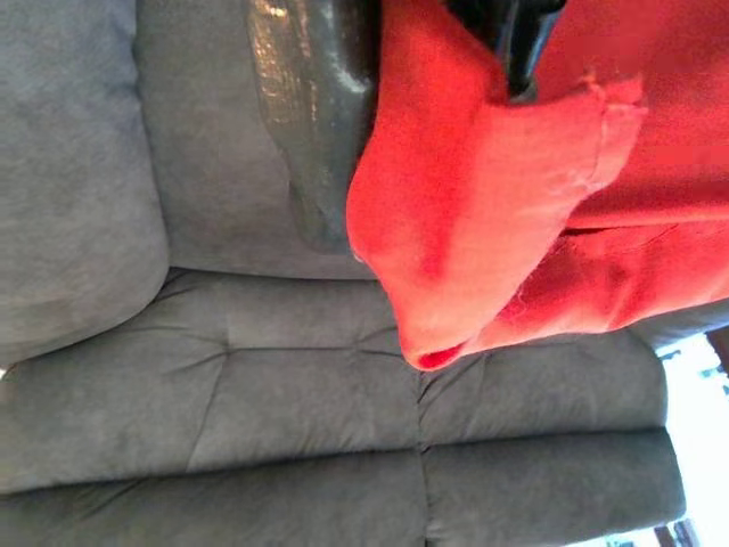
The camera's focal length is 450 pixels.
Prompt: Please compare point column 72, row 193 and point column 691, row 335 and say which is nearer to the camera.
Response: point column 72, row 193

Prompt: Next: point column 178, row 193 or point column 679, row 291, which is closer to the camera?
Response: point column 679, row 291

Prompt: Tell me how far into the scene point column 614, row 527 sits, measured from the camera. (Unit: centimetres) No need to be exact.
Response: 95 cm

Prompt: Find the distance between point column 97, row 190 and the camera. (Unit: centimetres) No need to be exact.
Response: 46 cm

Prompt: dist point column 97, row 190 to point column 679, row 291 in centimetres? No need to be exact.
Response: 51 cm

